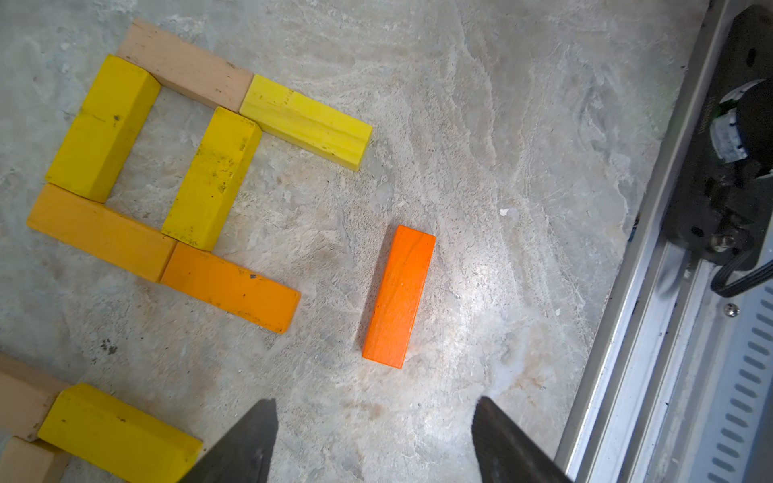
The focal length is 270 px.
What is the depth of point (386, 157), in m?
0.204
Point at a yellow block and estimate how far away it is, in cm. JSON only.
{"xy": [98, 143], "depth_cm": 17.8}
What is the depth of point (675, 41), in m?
0.234
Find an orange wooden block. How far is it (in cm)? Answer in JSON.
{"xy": [404, 279], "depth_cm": 18.7}
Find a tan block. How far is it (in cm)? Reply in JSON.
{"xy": [186, 67], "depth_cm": 19.0}
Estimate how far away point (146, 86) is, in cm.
18.5
